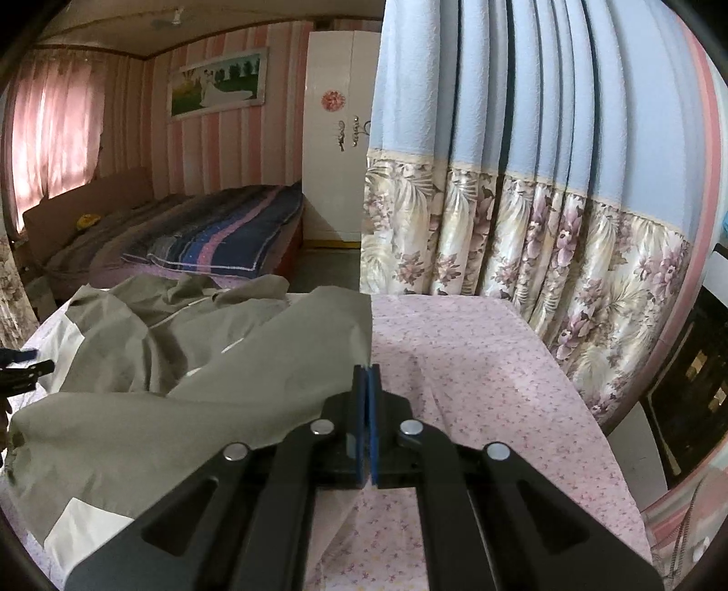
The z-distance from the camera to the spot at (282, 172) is 281.0 cm.
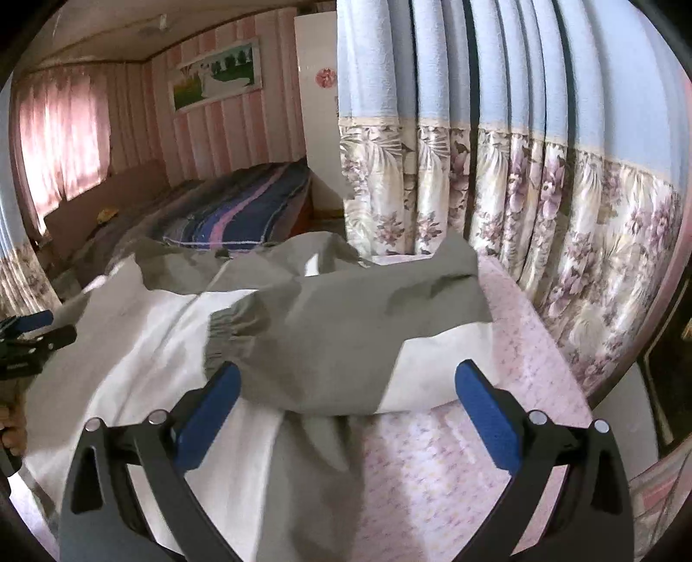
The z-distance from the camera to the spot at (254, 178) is 219.9 cm.
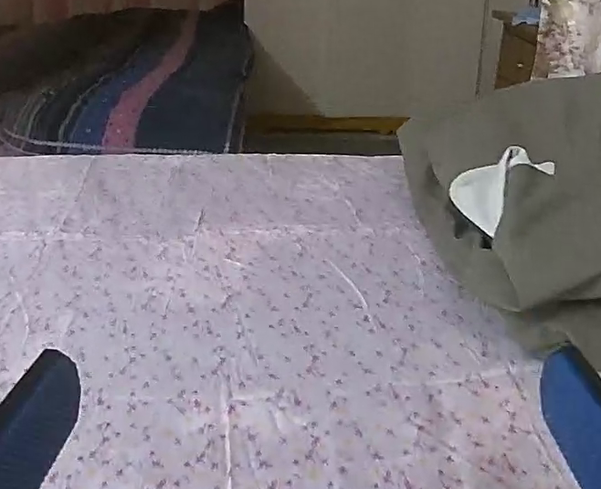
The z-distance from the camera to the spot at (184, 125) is 138.1 cm.
